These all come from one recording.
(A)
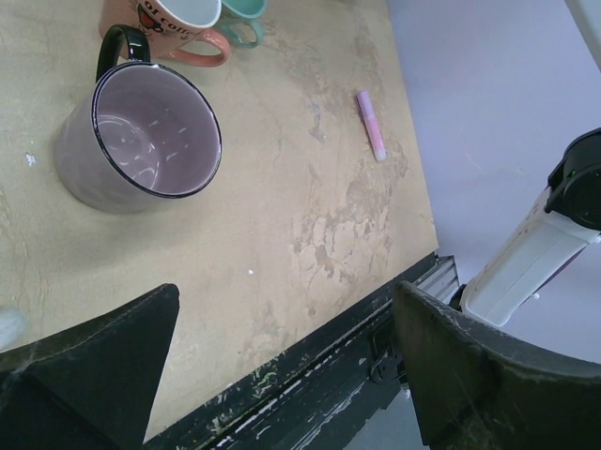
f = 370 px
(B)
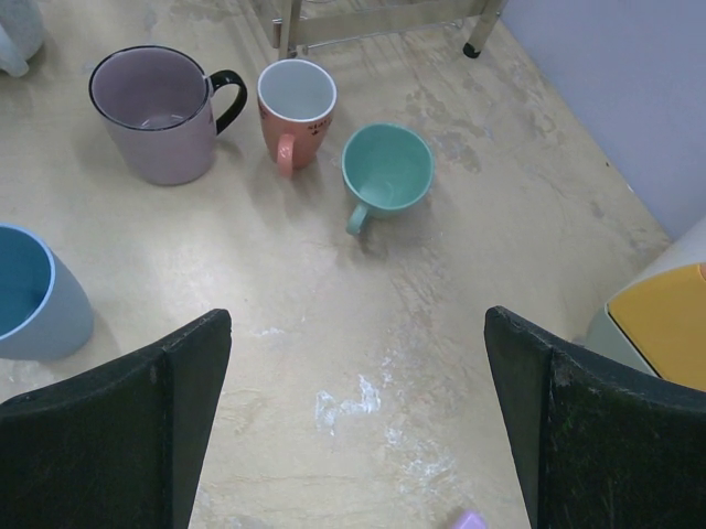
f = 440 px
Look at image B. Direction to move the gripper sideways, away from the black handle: right.
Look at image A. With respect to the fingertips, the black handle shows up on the left side of the frame.
